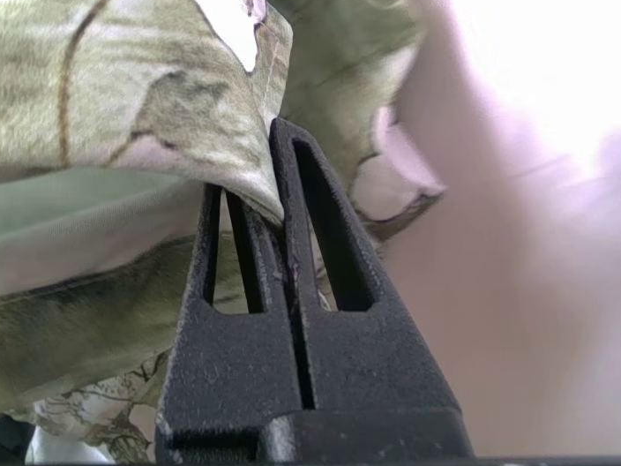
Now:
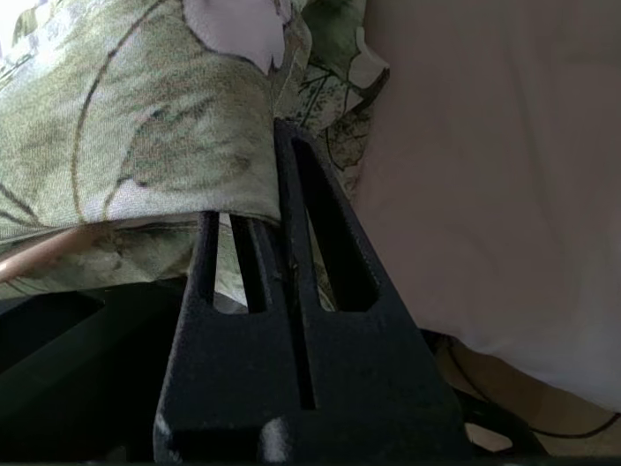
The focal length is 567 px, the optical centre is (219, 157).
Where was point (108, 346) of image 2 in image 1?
out of view
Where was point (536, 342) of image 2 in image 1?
out of view
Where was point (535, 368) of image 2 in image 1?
out of view
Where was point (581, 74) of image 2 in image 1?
out of view
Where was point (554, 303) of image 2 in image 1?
out of view
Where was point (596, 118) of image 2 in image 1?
out of view
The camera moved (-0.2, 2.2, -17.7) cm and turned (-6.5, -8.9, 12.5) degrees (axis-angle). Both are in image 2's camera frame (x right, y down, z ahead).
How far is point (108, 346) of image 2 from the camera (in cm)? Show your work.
Same point in image 1: out of view, so can't triangulate
Depth: about 50.0 cm
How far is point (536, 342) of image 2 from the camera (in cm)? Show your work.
Same point in image 1: out of view, so can't triangulate
Depth: about 41.0 cm
